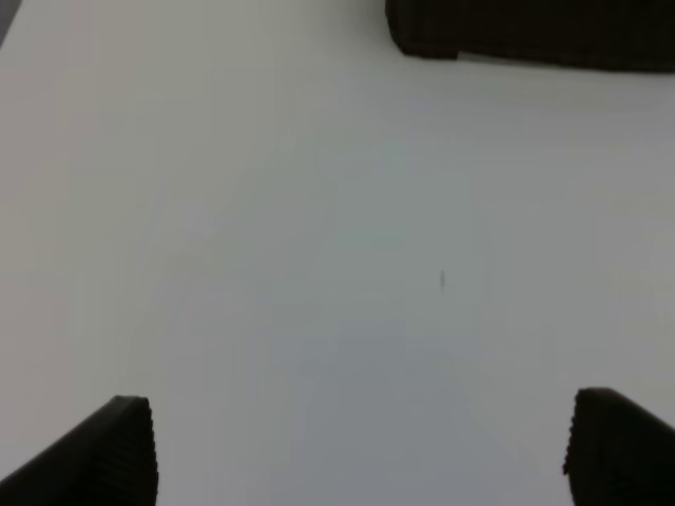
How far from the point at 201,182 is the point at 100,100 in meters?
0.11

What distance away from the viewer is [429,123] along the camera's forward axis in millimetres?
479

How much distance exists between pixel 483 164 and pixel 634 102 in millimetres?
134

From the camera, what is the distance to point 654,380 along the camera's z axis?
1.299ft

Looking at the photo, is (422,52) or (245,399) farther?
(422,52)

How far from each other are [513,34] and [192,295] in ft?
1.00

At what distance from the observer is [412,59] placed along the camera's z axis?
0.51 meters

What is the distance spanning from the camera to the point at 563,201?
45.2 cm

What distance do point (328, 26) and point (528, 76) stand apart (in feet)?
0.53

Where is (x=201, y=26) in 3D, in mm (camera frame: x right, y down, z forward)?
(-106, -179, 514)

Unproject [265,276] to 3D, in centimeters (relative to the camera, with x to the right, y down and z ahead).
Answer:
(-4.6, 1.7, 41.9)

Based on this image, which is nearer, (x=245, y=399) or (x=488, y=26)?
(x=245, y=399)

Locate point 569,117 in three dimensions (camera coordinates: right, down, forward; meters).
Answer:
(0.175, -0.100, 0.485)

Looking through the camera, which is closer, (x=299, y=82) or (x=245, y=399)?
(x=245, y=399)

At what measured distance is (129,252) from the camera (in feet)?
1.39

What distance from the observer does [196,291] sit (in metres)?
0.41

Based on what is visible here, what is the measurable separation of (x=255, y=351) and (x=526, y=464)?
171 millimetres

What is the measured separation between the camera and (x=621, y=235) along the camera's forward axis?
1.445ft

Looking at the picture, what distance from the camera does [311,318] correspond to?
406mm

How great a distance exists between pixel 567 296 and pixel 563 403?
71 millimetres

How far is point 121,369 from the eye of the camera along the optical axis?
0.39 m
